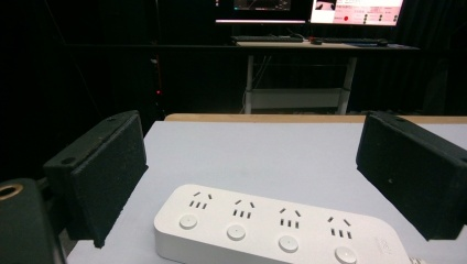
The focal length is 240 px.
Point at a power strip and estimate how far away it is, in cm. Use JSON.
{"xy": [275, 231], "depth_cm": 19.8}
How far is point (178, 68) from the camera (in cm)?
203.2
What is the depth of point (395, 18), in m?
1.563
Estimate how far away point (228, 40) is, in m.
1.847
